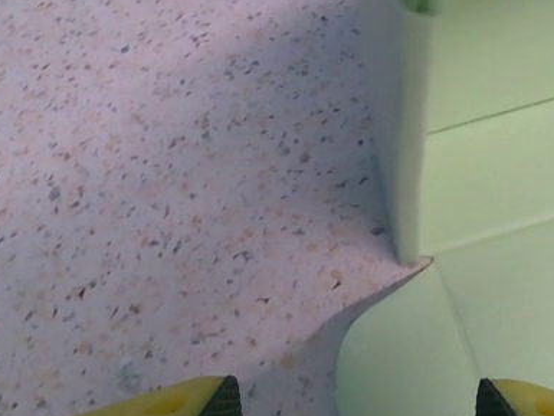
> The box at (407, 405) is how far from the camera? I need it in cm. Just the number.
14
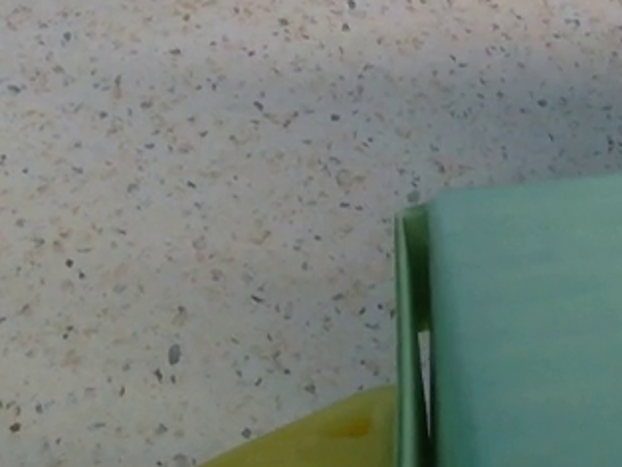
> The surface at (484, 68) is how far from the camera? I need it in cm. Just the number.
27
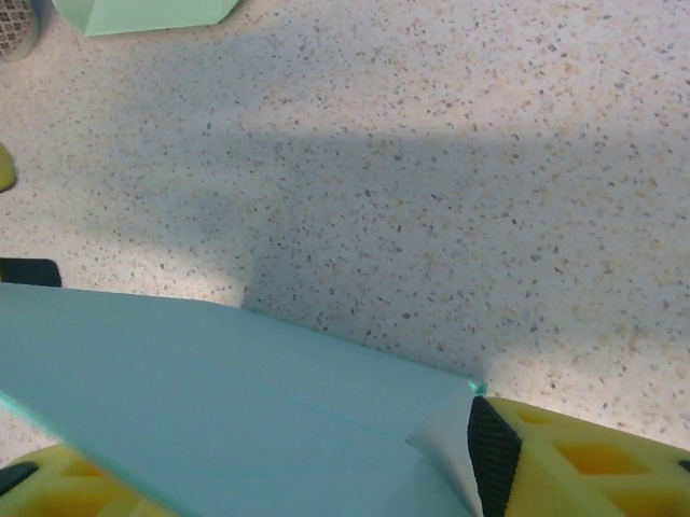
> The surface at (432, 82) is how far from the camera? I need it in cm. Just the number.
24
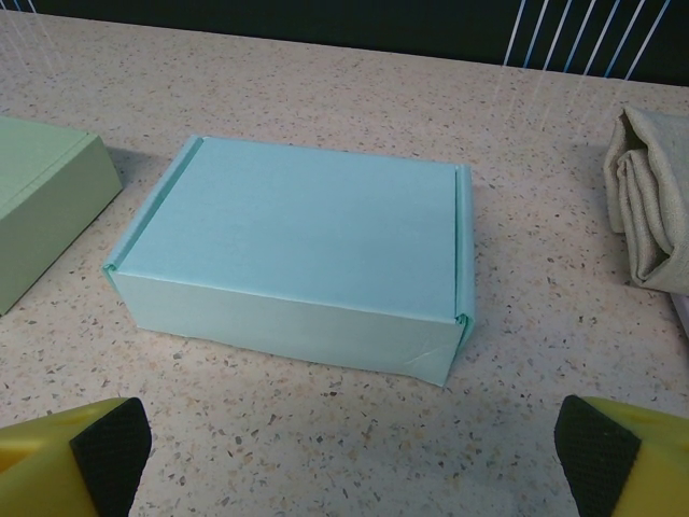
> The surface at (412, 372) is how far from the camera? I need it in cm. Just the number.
18
